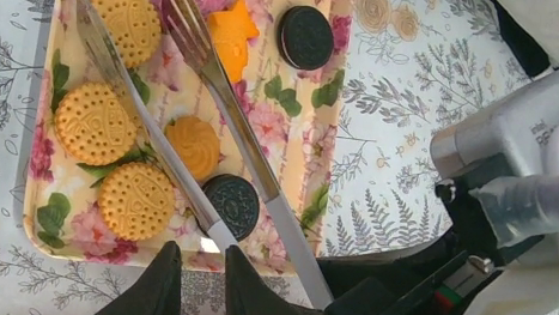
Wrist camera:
Prompt: How far is the floral tray seen at column 62, row 216 laterally from where the fingertips are, in centimetres?
Response: Around 8.6 cm left.

Prompt: Please report the distance between the lens and the floral tray seen at column 62, row 216. Use centimetres.
Response: Its depth is about 30.4 cm.

